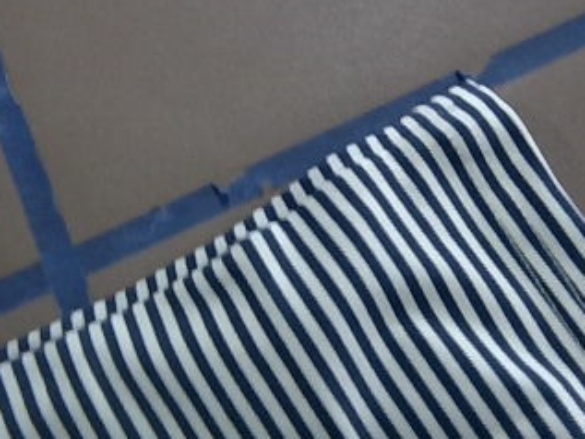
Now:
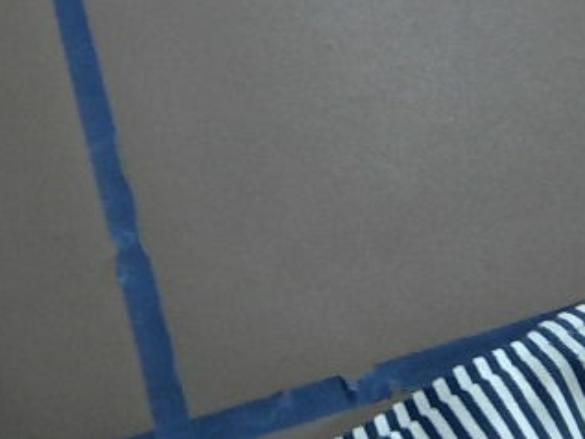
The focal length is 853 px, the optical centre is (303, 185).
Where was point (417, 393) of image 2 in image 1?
[289, 186]
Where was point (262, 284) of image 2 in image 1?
[132, 113]
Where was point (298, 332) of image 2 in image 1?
[169, 151]
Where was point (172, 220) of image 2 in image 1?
[39, 70]
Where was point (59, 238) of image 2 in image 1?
out of view
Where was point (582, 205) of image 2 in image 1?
out of view
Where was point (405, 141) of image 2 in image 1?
out of view
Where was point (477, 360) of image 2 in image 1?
[342, 146]
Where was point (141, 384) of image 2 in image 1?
[24, 221]
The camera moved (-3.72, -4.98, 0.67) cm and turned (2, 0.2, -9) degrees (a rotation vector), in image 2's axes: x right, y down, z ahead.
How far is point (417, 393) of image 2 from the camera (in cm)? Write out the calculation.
Same point in image 1: (289, 186)
Lens distortion: small
Corrected for the turn = (289, 186) rotated by (-2, -0.2, 9) degrees = (284, 213)
Shift in y = 213 - 393 = -180 px
Pixels from centre = 213 - 185 = 28 px
Depth = (focal length * move down - pixels from centre * move ahead) / shift = (853 * (-4.98) - 28 * 0.67) / (-180) = (-4247.94 - 18.76) / (-180) = -4266.7 / (-180) = 23.7 cm
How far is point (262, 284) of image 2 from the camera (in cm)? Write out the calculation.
Same point in image 1: (132, 113)
Lens distortion: small
Corrected for the turn = (132, 113) rotated by (-2, -0.2, 9) degrees = (140, 117)
Shift in y = 117 - 284 = -167 px
Pixels from centre = 117 - 185 = -68 px
Depth = (focal length * move down - pixels from centre * move ahead) / shift = (853 * (-4.98) - (-68) * 0.67) / (-167) = (-4247.94 - (-45.56)) / (-167) = -4202.38 / (-167) = 25.2 cm
